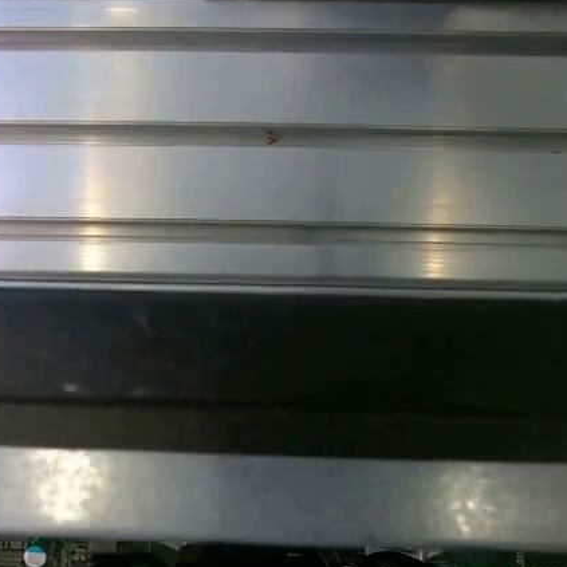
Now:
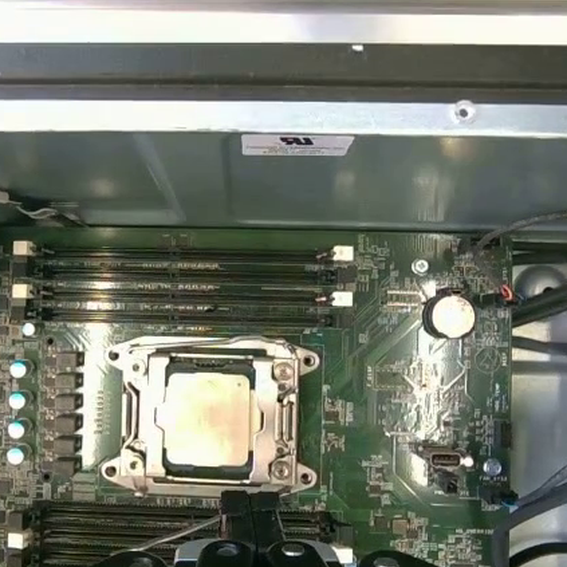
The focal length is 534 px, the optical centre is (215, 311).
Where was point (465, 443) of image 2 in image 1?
out of view
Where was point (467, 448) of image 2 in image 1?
out of view
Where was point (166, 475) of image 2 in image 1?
out of view
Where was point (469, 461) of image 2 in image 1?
out of view
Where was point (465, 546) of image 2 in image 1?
out of view
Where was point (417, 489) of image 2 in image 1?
out of view
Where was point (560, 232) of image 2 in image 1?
out of view
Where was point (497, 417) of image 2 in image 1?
out of view
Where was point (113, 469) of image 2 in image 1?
out of view
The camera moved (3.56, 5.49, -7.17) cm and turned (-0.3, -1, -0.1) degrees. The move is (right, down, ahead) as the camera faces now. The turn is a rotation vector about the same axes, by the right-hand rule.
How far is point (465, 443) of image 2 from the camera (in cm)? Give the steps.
In image 1: out of view, so can't triangulate
Depth ≈ 25.1 cm
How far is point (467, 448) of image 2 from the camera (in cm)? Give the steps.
In image 1: out of view, so can't triangulate
Depth ≈ 25.1 cm
